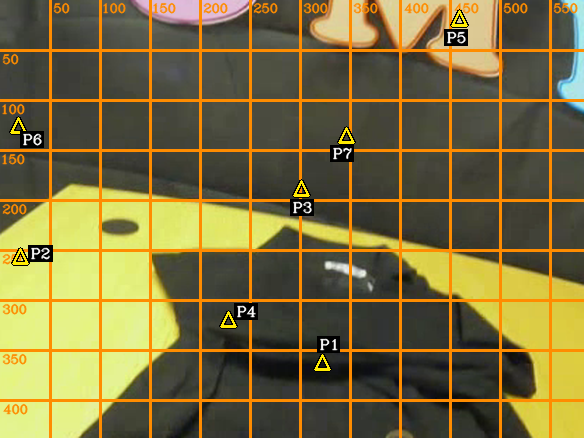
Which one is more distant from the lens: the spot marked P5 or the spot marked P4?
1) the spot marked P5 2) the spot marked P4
1
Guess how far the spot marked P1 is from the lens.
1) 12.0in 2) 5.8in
1
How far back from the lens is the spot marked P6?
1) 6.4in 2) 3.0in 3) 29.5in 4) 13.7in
3
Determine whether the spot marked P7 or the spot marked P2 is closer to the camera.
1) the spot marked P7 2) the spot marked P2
2
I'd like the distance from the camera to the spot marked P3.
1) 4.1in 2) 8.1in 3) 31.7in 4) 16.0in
3
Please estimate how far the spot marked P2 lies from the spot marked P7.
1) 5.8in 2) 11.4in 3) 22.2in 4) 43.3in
3
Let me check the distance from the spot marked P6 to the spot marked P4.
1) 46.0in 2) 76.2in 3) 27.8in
3
